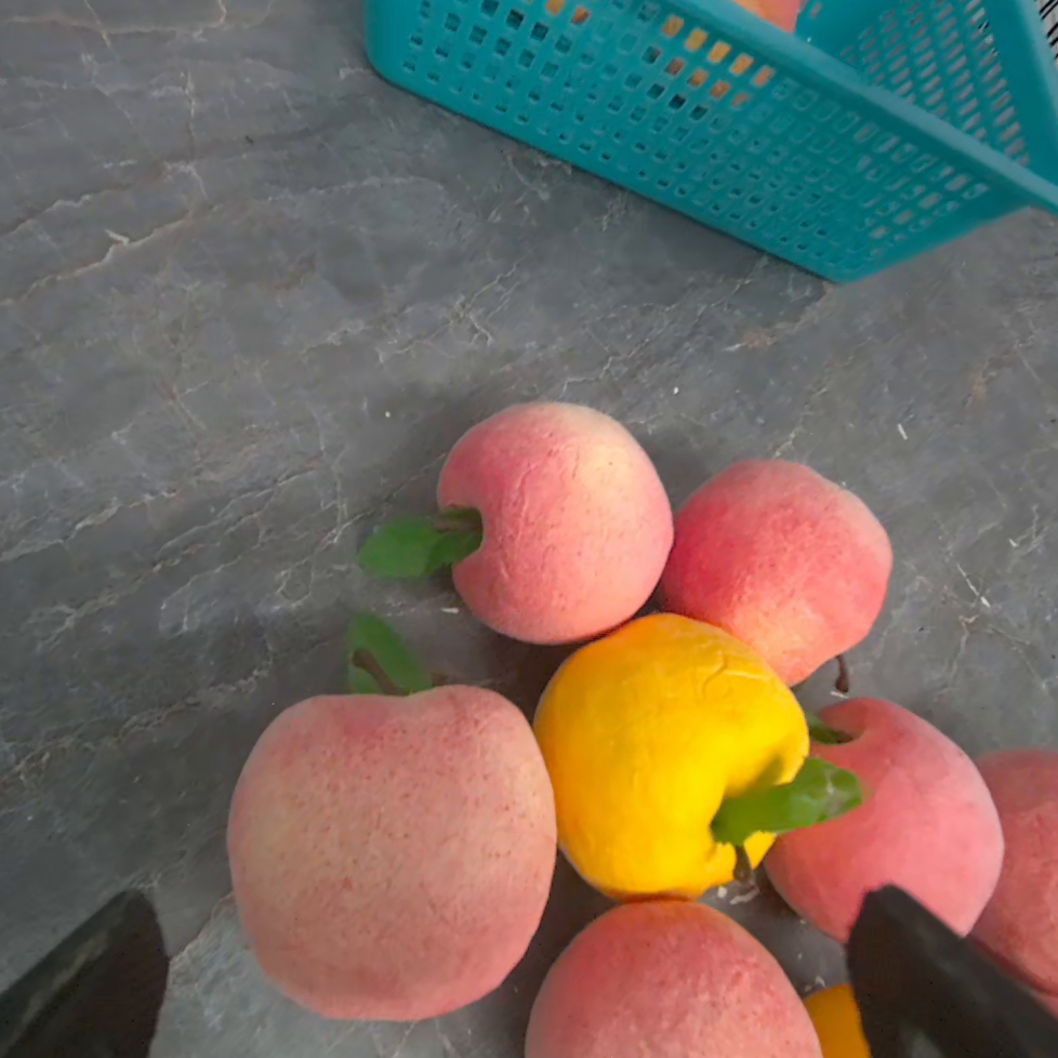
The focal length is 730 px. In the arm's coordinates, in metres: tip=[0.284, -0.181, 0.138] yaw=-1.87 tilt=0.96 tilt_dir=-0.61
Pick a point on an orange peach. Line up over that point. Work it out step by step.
Orange peach: at (392, 806)
Where the gripper would land: (377, 899)
Offset right in the image ≈ 0.001 m
Offset up in the image ≈ 0.017 m
Image right, in the arm's axes = (cos(yaw), sin(yaw)) = (cos(-1.87), sin(-1.87)) = (-0.295, -0.956)
Image up, in the arm's axes = (-sin(yaw), cos(yaw)) = (0.956, -0.295)
Move = offset right · image right + offset up · image up = 0.001 · (-0.295, -0.956) + 0.017 · (0.956, -0.295) = (0.016, -0.006) m
Target = tip + move = (0.284, -0.181) + (0.016, -0.006) = (0.300, -0.187) m
Distance to move = √(0.016² + (-0.006)²) = 0.017 m
Lined up already (within 0.02 m)? 0.017 < 0.02, so yes
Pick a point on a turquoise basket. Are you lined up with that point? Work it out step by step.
Turquoise basket: at (846, 139)
Where the gripper would land: (377, 899)
Offset right in the image ≈ 0.176 m
Offset up in the image ≈ 0.265 m
Image right, in the arm's axes = (cos(yaw), sin(yaw)) = (cos(-1.87), sin(-1.87)) = (-0.295, -0.956)
Image up, in the arm's axes = (-sin(yaw), cos(yaw)) = (0.956, -0.295)
Move = offset right · image right + offset up · image up = 0.176 · (-0.295, -0.956) + 0.265 · (0.956, -0.295) = (0.201, -0.246) m
Target = tip + move = (0.284, -0.181) + (0.201, -0.246) = (0.485, -0.427) m
Distance to move = √(0.201² + (-0.246)²) = 0.318 m
Lined up (within 0.02 m)? 0.318 ≥ 0.02, so no
